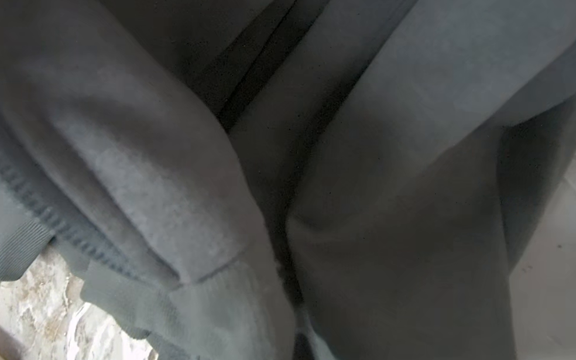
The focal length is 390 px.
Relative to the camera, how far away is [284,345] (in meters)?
0.079

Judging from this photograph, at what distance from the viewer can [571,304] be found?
0.441 ft

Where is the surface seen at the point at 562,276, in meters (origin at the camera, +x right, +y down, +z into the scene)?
(0.089, 0.028, 0.136)

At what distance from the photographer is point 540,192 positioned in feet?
0.437

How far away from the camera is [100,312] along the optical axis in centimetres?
24.6

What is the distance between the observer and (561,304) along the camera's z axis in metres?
0.136

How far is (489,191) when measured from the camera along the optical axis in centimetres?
13.8

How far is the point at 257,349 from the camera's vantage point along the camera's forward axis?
0.077 metres

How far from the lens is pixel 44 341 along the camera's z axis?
0.272 metres

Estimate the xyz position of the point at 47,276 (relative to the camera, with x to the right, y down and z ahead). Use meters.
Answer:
(-0.166, 0.060, 0.275)

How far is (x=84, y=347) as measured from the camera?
0.824ft
